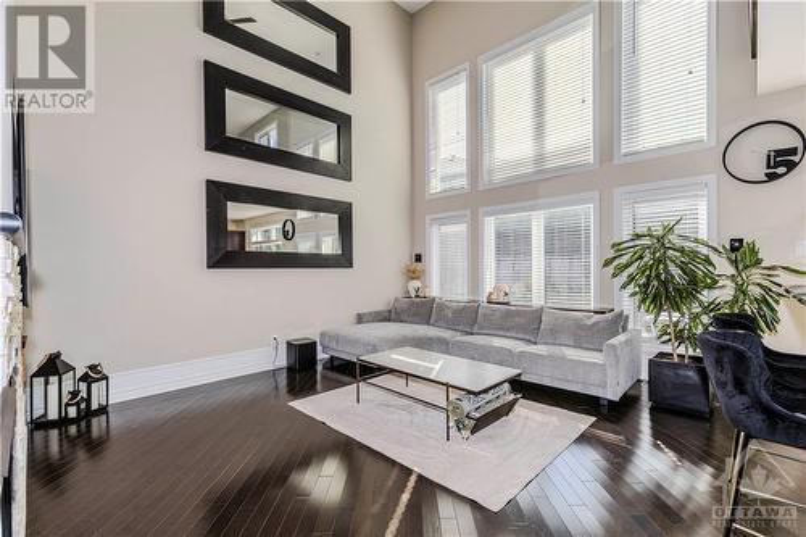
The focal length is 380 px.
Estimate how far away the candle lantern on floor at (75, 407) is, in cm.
325.4
